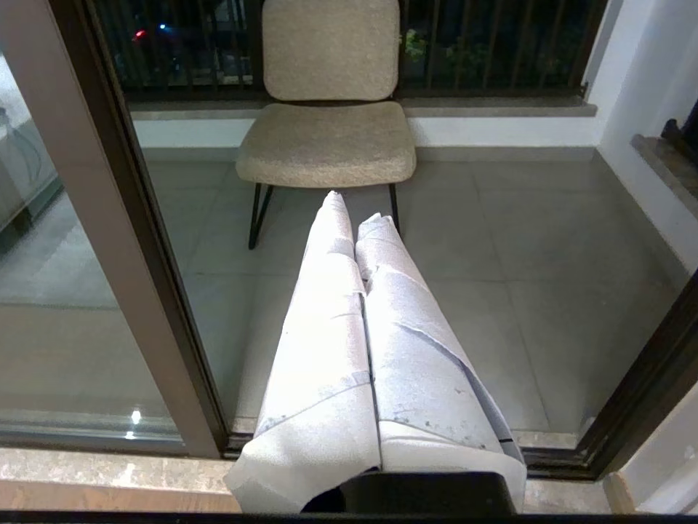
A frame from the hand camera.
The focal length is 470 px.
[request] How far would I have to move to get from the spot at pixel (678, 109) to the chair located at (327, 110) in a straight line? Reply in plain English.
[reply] From the spot at pixel (678, 109) to the chair located at (327, 110) it is 1.28 meters.
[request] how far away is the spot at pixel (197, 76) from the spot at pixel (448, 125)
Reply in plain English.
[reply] Between the spot at pixel (448, 125) and the spot at pixel (197, 76), the distance is 1.20 meters.
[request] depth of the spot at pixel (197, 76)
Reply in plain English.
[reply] The spot at pixel (197, 76) has a depth from the camera of 2.20 meters.
